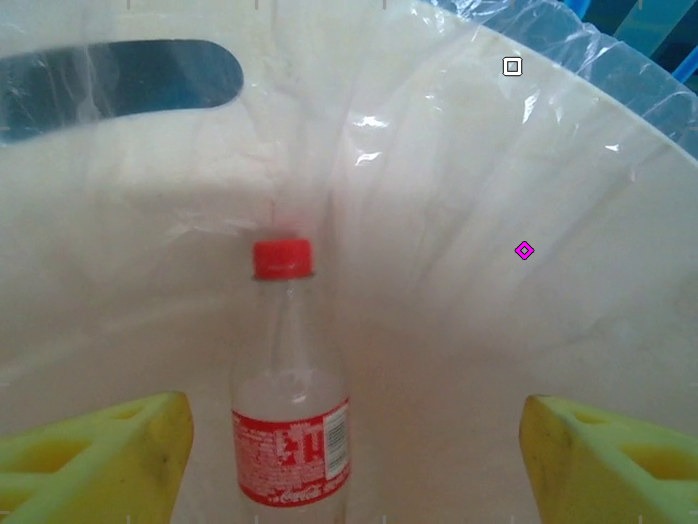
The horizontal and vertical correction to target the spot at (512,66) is 5 cm right and 7 cm up.
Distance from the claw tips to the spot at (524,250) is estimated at 10 cm.
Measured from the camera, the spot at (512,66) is 13 cm away.
